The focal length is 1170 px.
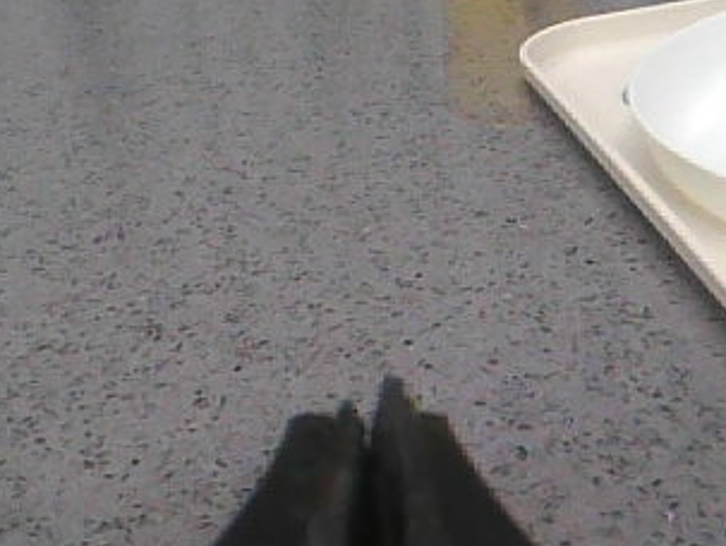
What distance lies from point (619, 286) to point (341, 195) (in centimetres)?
10.1

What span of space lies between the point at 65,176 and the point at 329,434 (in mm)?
306

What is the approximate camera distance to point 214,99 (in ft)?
1.49

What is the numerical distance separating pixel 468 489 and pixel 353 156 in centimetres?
29.1

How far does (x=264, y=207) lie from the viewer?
361 millimetres

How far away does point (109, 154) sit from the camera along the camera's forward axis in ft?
1.36

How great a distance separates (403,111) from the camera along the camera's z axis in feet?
1.38

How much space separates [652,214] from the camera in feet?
0.99

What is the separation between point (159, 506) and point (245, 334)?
0.213ft

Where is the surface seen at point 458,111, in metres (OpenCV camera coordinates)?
(0.034, -0.057, 0.413)

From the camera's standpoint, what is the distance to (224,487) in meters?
0.24

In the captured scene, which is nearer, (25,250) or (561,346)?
(561,346)

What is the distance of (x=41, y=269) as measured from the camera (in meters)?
0.34

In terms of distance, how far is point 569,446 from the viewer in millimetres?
241

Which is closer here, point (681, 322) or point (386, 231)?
point (681, 322)

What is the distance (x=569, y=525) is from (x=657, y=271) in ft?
0.32

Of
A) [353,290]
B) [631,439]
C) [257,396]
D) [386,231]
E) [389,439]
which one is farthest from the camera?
[386,231]

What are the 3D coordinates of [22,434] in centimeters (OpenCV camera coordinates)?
(-7.7, 3.6, 26.7)

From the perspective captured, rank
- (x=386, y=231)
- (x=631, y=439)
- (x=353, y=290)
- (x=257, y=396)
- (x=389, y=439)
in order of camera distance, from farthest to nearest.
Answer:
(x=386, y=231), (x=353, y=290), (x=257, y=396), (x=631, y=439), (x=389, y=439)

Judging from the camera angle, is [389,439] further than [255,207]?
No

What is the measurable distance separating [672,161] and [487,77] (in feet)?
0.46

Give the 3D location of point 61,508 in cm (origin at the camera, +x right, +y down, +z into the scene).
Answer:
(-6.1, 4.8, 24.2)

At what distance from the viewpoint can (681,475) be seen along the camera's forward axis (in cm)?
22.8
